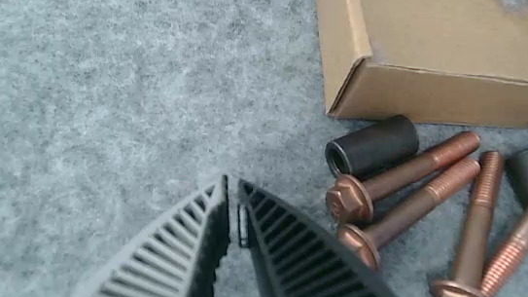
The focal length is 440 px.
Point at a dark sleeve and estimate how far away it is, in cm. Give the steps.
Pixel: (371, 146)
Endpoints: (330, 167), (417, 130)
Size in pixels = sqrt((417 - 330)**2 + (167 - 130)**2) = 95 px
True size ~ 3.8 cm
Distance from the camera = focal length * true size / size in pixels = 440 * 3.8 / 95 = 17.6 cm
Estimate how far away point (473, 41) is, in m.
0.23
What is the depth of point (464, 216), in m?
0.18
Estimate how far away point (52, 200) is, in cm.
15.9
